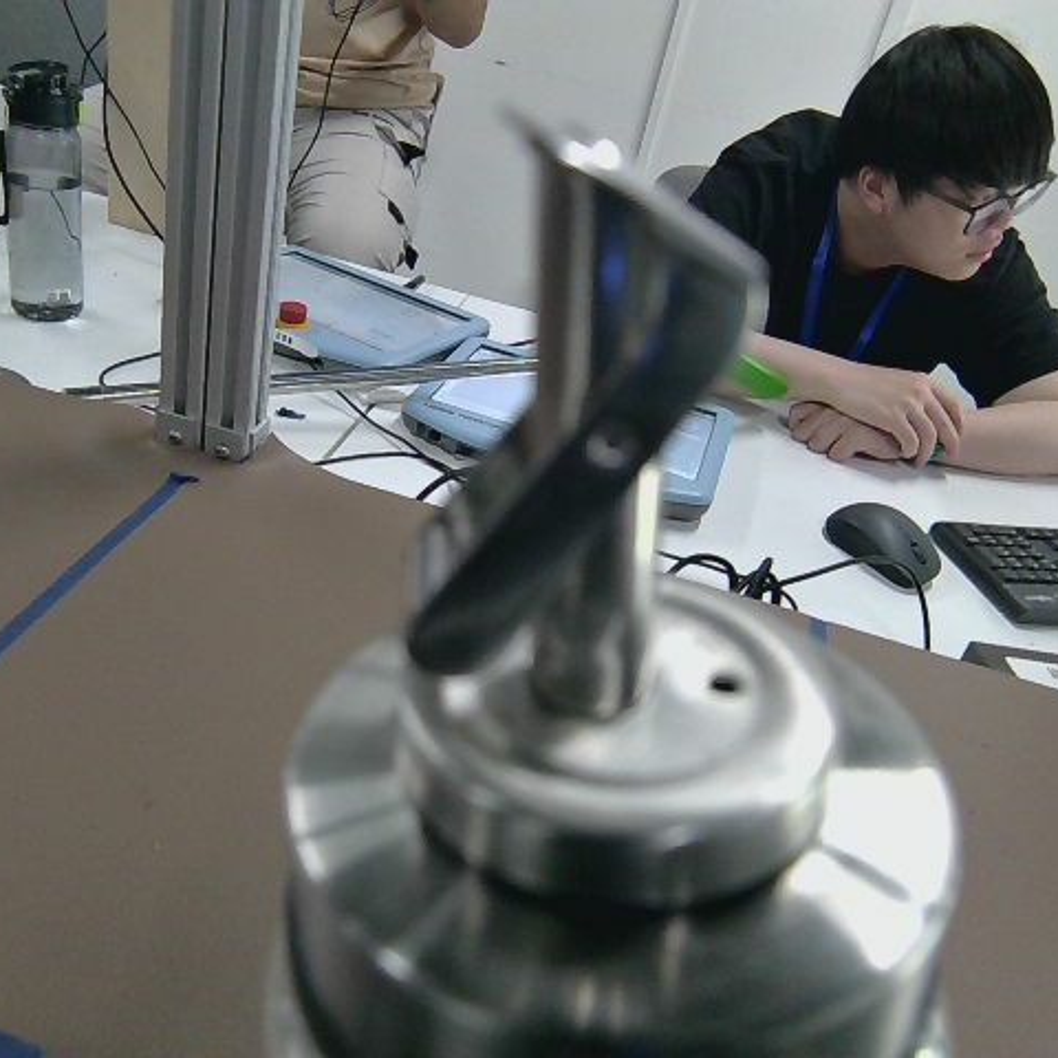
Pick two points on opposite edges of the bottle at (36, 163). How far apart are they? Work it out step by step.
Actual span ≈ 23.8 cm
Endpoints: (35, 62), (38, 318)
Apparent span = sqrt((38 - 35)^2 + (318 - 62)^2) = 256 px
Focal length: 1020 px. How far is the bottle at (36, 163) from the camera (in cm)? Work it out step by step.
Distance from the camera = focal length * actual span / apparent span = 1020 * 23.8 / 256 = 94.8 cm
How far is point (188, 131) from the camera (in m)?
0.55
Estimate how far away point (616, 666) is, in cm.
15.0
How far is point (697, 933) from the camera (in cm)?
14.0
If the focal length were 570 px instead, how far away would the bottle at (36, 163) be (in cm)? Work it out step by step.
Distance from the camera = focal length * actual span / apparent span = 570 * 23.8 / 256 = 53.0 cm
